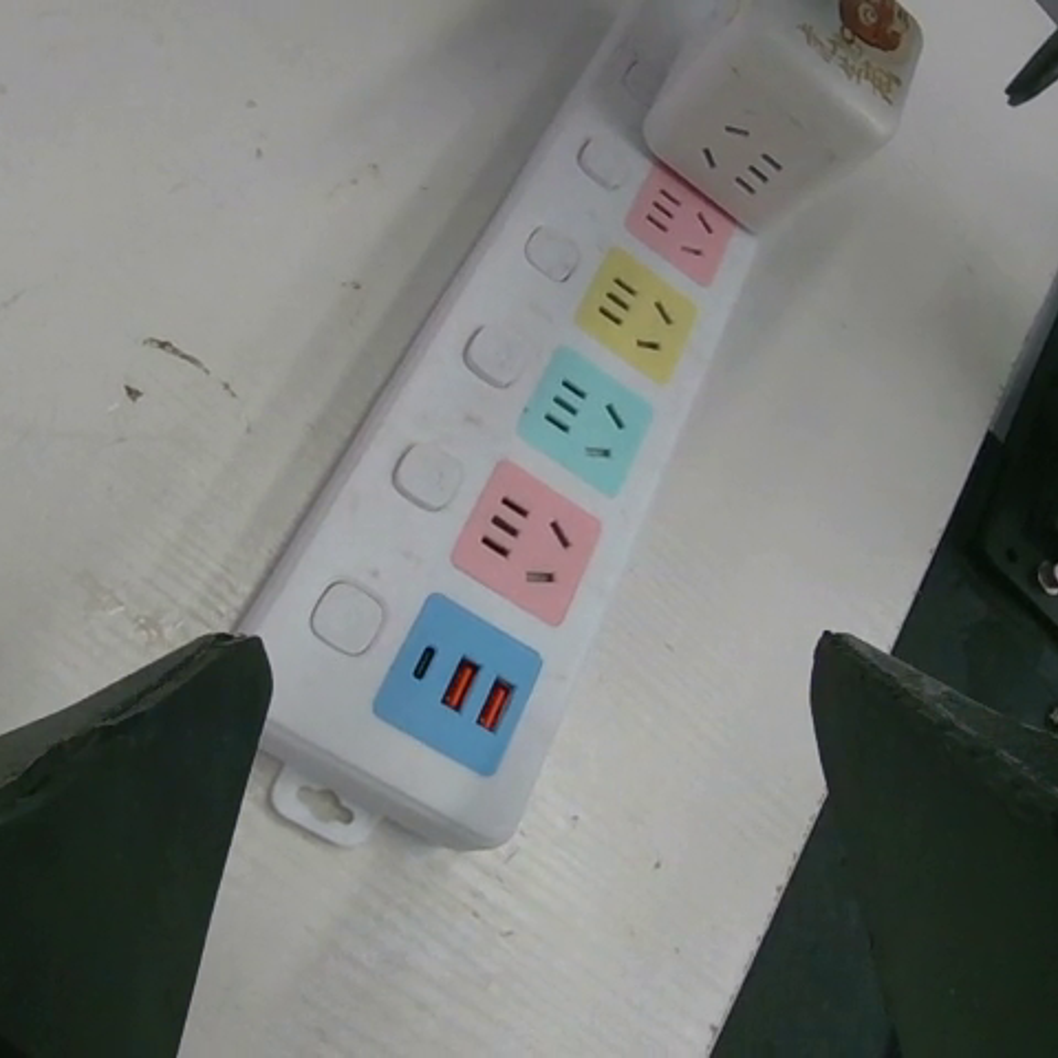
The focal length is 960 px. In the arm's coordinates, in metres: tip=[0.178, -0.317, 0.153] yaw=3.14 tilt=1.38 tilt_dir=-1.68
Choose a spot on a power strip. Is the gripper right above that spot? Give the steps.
Power strip: at (428, 607)
Going straight down, the gripper lands at: (366, 770)
Gap right in the image ≈ 0.010 m
Gap up in the image ≈ 0.039 m
Image right, in the arm's axes = (cos(yaw), sin(yaw)) = (cos(3.14), sin(3.14)) = (-1.000, 0.002)
Image up, in the arm's axes = (-sin(yaw), cos(yaw)) = (-0.002, -1.000)
Move = gap right × image right + gap up × image up = 0.010 × (-1.000, 0.002) + 0.039 × (-0.002, -1.000) = (-0.010, -0.039) m
New position = tip + move = (0.178, -0.317) + (-0.010, -0.039) = (0.168, -0.356) m
Distance to move = √((-0.010)² + (-0.039)²) = 0.040 m
Lined up (within 0.02 m)? 0.040 ≥ 0.02, so no
